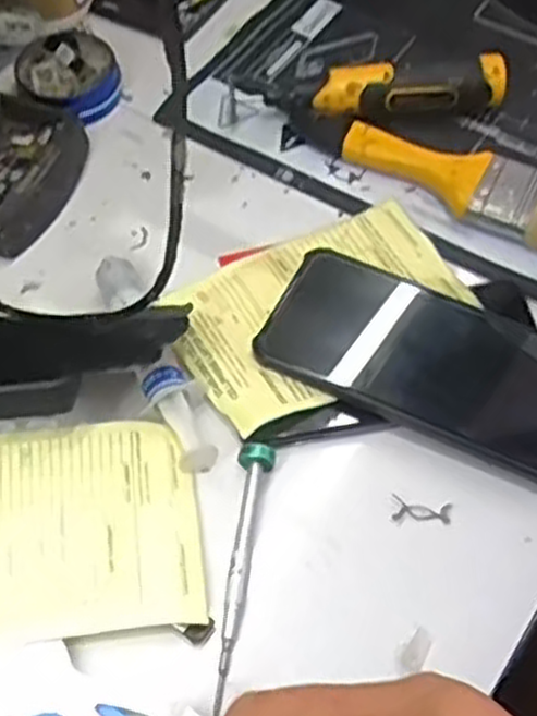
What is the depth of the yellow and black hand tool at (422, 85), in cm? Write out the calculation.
Edges: (310, 98), (508, 82)
True size across the line of sight ≈ 12.1 cm
Size in pixels = √((508 - 310)² + (98 - 82)²) = 199 px
Focal length ≈ 860 px
Distance from the camera = focal length · true size / size in pixels = 860 · 12.1 / 199 = 52.3 cm
